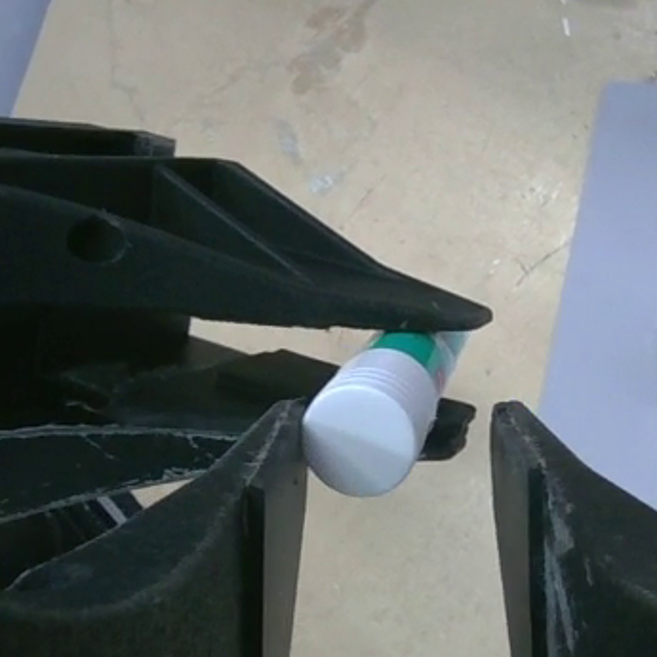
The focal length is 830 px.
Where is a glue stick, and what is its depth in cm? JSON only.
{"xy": [368, 414], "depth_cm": 14.0}
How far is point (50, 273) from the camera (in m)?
0.139
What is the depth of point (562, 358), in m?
0.387
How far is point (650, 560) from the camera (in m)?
0.087
